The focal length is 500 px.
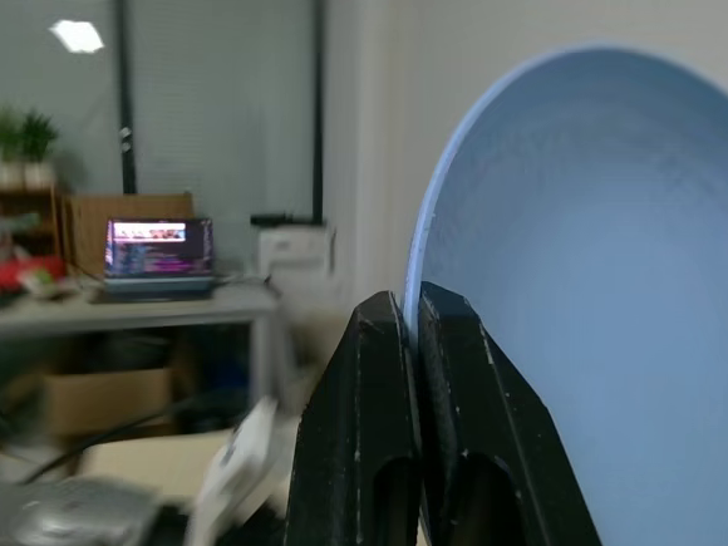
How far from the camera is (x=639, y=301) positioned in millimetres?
148

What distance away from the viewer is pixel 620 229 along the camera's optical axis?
6.00 inches

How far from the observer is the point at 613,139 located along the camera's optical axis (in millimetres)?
152

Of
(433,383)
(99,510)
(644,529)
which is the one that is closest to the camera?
(433,383)

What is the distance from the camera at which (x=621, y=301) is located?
14.5cm

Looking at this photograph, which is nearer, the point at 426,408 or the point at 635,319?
the point at 426,408

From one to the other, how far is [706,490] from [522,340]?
64 mm

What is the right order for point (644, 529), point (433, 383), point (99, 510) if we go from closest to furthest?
1. point (433, 383)
2. point (644, 529)
3. point (99, 510)

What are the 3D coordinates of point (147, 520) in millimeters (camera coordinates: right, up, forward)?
(-115, -131, 257)

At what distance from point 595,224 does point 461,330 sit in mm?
95

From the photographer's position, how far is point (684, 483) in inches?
5.12

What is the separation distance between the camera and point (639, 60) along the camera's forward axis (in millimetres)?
141

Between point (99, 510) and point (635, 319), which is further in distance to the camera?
point (99, 510)

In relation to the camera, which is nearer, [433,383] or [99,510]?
[433,383]

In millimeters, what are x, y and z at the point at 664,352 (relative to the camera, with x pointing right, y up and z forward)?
(88, -23, 145)

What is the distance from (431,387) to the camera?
2.85 inches

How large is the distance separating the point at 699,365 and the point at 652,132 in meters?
0.074

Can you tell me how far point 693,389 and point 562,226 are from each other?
0.061 meters

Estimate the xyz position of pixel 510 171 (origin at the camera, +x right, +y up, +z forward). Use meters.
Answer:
(0.039, 0.027, 0.132)

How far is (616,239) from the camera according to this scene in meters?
0.151

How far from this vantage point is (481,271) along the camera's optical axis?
4.96 inches

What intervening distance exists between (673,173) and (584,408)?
0.088 m
